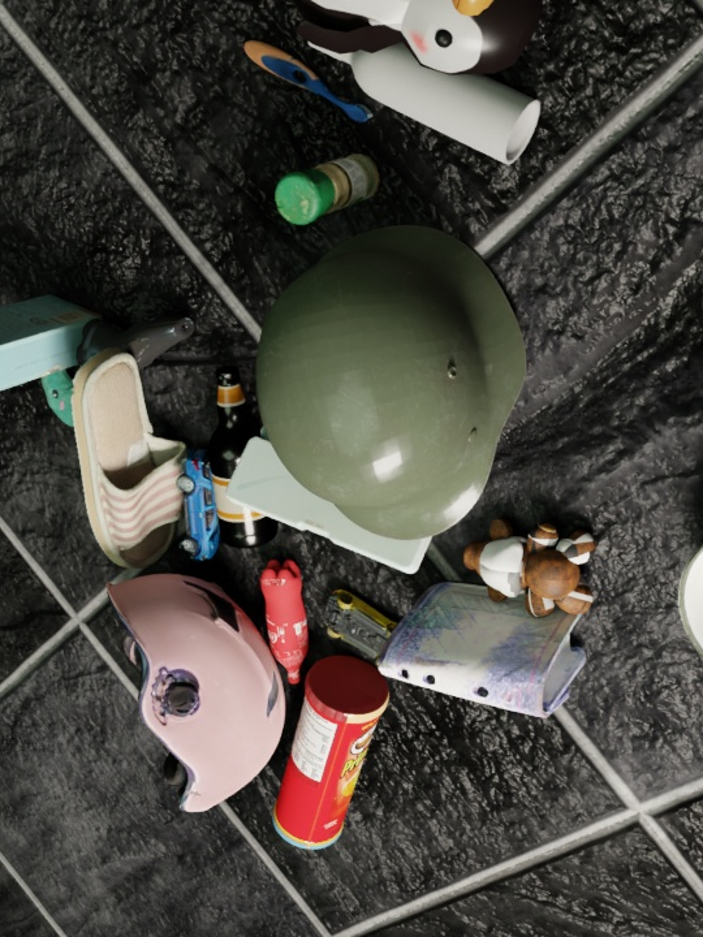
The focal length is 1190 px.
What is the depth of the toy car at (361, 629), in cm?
120.7
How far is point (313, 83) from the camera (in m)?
1.004
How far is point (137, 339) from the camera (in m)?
1.175
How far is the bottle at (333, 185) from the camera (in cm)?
98.4
